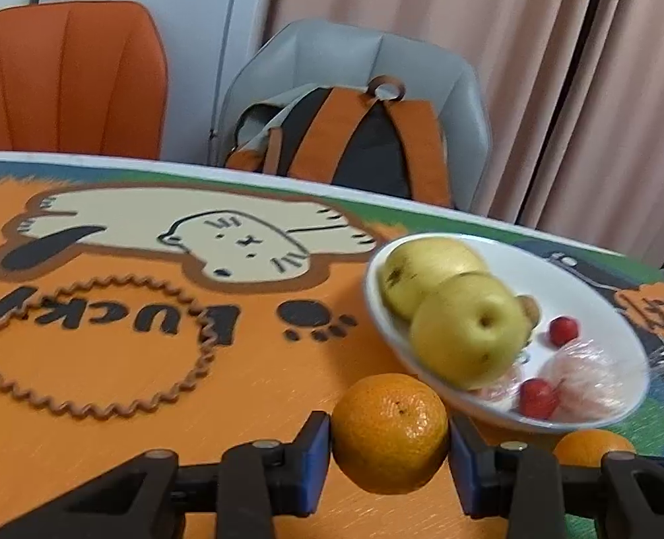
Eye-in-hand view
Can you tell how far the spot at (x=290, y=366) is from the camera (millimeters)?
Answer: 289
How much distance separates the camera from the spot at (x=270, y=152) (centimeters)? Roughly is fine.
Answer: 73
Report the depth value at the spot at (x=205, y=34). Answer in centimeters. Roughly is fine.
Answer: 97
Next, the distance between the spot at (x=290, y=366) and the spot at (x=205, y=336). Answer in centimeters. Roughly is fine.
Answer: 6
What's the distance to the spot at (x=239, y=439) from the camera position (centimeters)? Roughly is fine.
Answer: 23
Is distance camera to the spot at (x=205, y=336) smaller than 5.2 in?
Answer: nope
